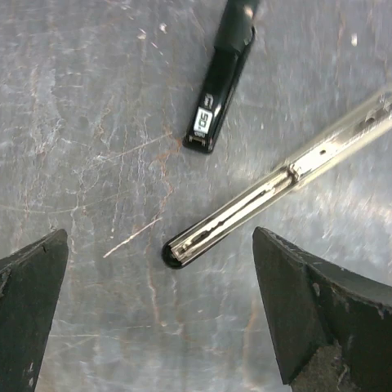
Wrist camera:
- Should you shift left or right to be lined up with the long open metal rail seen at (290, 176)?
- right
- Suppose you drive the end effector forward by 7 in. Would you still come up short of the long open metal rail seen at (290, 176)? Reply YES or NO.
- NO
